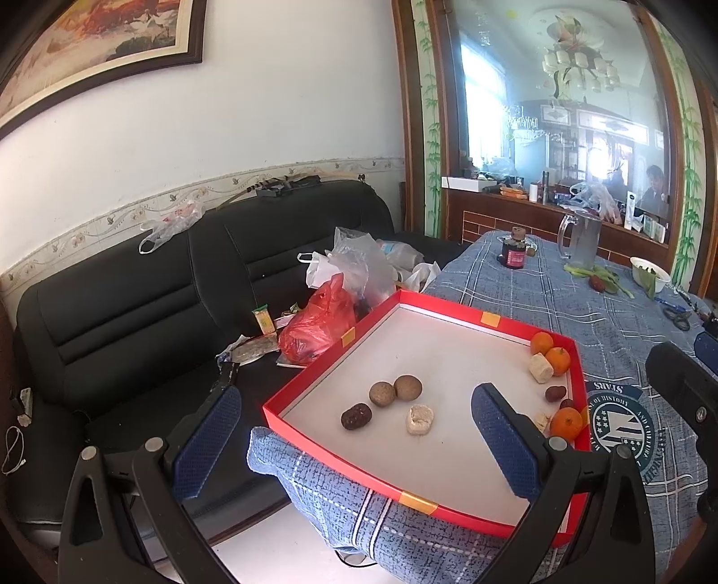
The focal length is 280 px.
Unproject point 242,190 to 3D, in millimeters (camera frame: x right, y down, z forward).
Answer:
(-512, -511, 1099)

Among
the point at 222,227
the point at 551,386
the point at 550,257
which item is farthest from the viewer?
the point at 222,227

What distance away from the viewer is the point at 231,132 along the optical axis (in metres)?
0.962

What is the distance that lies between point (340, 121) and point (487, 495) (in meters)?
1.654

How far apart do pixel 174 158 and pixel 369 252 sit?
0.899 meters

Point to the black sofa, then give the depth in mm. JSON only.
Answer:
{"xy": [135, 306], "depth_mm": 708}

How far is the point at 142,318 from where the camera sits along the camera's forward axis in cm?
72.0

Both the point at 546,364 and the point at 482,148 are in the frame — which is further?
the point at 482,148

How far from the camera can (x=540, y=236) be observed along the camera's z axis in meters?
1.003

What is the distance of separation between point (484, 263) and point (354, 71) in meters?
1.467

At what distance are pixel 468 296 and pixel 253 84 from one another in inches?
50.73

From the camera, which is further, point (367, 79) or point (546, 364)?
point (367, 79)

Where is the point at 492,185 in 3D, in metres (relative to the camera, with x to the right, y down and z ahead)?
(0.661, -0.575, 1.146)

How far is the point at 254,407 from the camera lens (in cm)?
65.2

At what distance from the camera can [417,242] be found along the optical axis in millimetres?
1392

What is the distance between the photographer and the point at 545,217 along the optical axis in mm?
954

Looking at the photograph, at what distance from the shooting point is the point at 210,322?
860 mm

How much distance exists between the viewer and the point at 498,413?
0.083m

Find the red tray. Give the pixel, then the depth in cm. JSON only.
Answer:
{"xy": [503, 321], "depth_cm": 32.2}
